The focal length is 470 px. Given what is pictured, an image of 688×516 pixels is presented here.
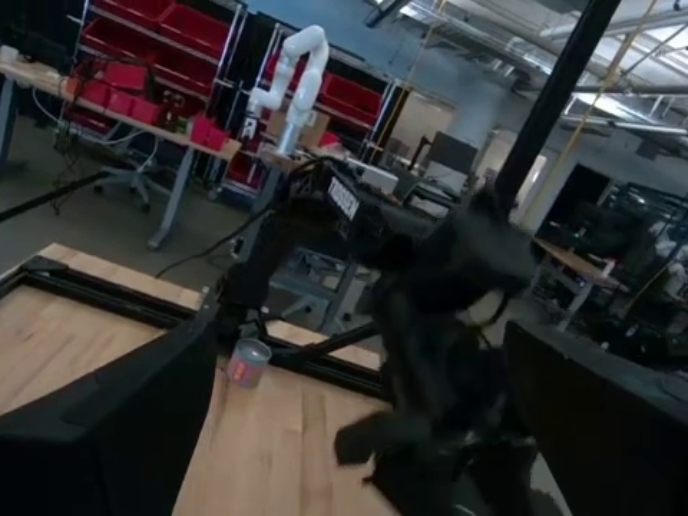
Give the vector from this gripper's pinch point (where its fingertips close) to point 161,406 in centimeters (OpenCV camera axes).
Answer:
(-3.6, 0.5, -3.4)

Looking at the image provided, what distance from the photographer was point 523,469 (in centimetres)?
33.7

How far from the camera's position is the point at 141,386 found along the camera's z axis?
0.227 feet

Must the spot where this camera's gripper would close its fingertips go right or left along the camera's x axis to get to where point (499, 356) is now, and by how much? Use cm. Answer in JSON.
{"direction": "right", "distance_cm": 10.0}

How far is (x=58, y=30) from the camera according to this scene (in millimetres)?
3786

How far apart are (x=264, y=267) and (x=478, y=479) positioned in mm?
512

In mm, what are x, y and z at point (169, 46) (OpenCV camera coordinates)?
(-1524, -1847, 3996)

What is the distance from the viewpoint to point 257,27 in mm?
4154

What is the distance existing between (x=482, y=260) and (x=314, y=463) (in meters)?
0.52

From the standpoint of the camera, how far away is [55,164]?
3.80 m

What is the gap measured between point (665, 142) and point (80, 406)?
6.26 meters

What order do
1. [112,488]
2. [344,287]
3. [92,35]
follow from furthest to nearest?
[92,35] > [344,287] > [112,488]

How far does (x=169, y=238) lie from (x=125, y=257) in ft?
1.78

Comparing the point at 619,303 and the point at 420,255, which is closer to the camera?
the point at 420,255

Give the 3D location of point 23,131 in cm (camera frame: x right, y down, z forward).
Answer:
(-297.7, -117.8, 417.4)

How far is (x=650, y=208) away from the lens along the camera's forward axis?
16.700 ft

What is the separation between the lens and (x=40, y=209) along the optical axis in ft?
9.80

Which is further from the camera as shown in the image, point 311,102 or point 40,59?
point 40,59

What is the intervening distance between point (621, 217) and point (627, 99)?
49.10 inches

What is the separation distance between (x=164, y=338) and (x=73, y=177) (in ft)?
14.04

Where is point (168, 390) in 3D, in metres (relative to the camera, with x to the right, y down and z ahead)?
(-0.030, 0.023, 0.078)

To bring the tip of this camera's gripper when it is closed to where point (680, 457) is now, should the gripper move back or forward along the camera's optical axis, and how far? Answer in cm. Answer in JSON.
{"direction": "back", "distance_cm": 4.7}

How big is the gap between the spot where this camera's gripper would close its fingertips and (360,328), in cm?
77.1

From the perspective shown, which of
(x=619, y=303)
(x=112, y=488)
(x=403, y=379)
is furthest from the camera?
(x=619, y=303)

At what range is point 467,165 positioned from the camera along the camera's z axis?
175.18 inches

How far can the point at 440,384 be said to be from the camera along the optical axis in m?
0.32

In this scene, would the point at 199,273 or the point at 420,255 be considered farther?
the point at 199,273
